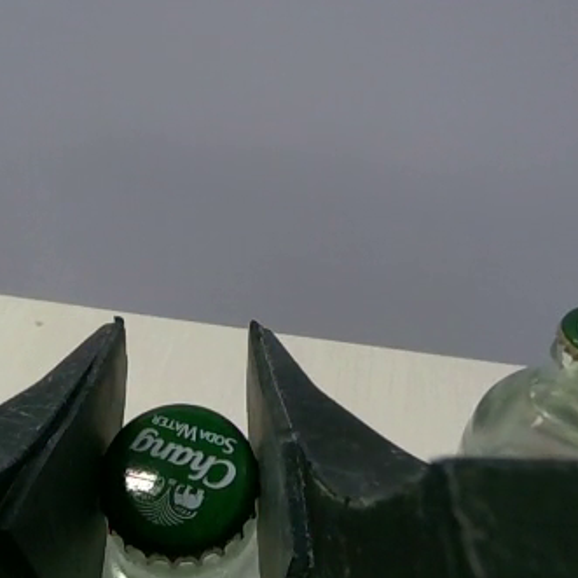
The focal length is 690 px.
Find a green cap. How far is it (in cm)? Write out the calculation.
Location: (178, 467)
Edges: (179, 405), (179, 557)
Apparent size = 557 - 405 = 152 px
Physical size: about 2.5 cm
Distance from the camera = focal length * physical size / apparent size = 690 * 2.5 / 152 = 11.3 cm
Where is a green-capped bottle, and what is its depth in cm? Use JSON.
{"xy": [566, 407], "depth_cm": 24.4}
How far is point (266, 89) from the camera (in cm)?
51.2
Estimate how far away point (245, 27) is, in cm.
48.6
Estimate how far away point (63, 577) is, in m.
0.083
